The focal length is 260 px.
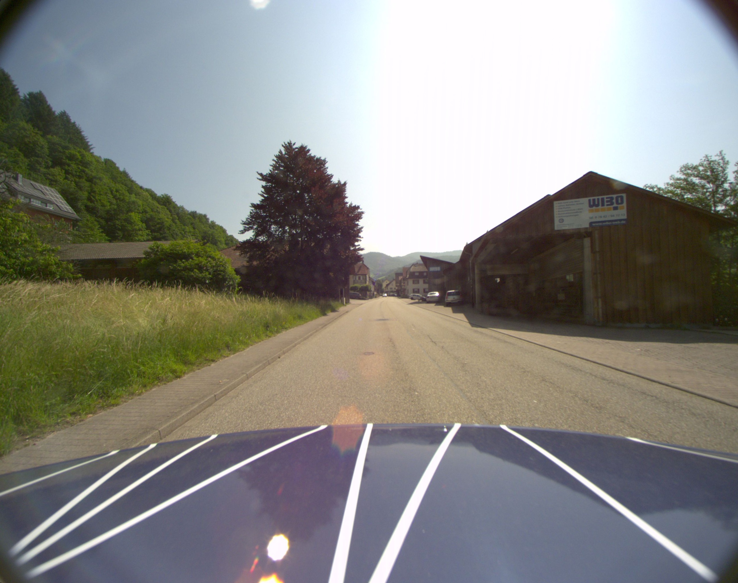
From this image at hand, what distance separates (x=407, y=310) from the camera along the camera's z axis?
75.8 feet

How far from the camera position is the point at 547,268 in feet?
62.1

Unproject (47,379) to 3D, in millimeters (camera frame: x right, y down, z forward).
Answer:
(-4110, 1083, 3296)

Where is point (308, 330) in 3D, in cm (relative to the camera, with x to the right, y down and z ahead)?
(-270, 158, 1123)

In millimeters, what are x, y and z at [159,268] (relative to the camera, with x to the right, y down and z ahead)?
(-17075, -2118, 20941)

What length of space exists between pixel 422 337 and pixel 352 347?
9.28 feet

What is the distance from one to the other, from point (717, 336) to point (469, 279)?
56.1 ft

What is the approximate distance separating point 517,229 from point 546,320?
693cm

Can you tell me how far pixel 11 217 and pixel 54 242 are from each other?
13.6ft

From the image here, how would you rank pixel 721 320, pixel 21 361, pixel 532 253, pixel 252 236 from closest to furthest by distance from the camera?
pixel 21 361
pixel 721 320
pixel 532 253
pixel 252 236

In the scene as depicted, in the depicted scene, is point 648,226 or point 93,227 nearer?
point 648,226

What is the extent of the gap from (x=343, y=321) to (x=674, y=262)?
16.5m

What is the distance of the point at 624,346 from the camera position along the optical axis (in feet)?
25.9

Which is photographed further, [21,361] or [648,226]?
[648,226]

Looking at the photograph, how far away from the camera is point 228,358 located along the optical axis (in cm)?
633

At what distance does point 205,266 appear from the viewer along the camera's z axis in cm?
2237

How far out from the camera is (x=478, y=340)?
8.82 meters

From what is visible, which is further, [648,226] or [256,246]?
[256,246]

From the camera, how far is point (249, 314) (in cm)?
940

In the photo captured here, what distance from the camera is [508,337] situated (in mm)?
9329

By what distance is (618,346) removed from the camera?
25.9 feet

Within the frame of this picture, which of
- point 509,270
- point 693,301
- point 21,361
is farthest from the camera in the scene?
point 509,270

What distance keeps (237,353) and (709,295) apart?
20553 millimetres
